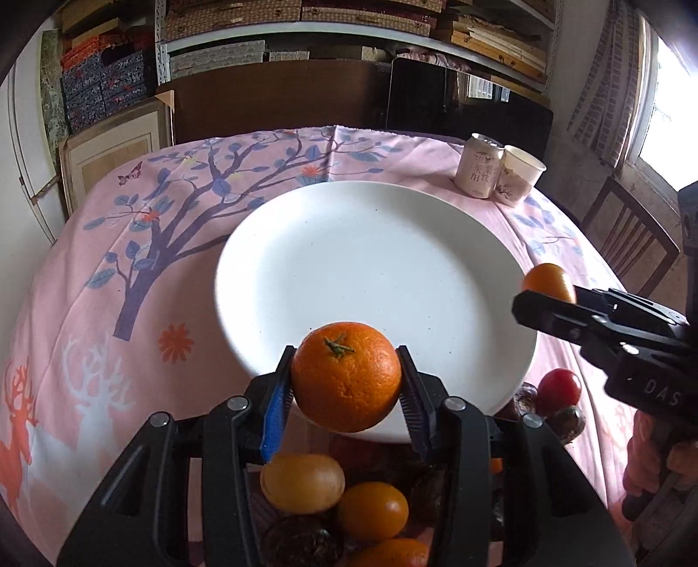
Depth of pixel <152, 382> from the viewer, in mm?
150mm.

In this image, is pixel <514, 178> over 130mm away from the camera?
Yes.

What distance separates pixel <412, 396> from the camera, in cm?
8.6cm.

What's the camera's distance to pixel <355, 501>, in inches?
3.9in.

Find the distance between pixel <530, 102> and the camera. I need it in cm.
85.6cm.

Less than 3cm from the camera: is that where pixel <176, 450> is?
No.

